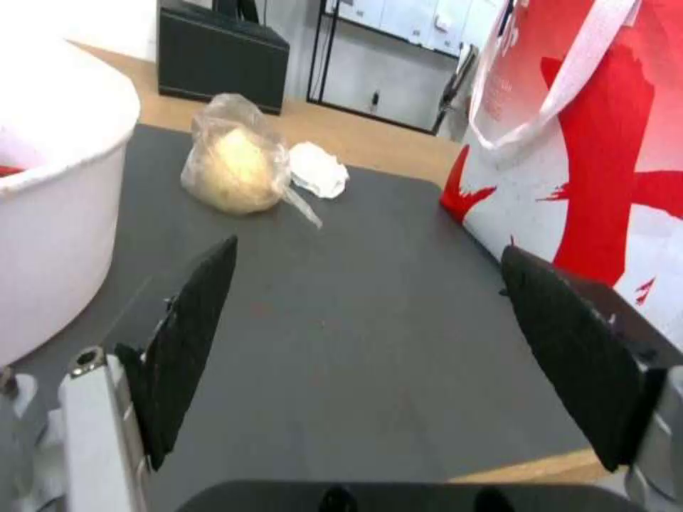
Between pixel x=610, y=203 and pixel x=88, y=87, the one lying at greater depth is pixel x=610, y=203.
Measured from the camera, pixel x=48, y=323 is 19 centimeters away.
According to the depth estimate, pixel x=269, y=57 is 58 centimeters from the camera.
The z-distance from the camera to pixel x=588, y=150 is 31 centimeters.
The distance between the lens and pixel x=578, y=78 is 29 centimeters.
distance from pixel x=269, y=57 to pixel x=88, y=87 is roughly 37 centimeters
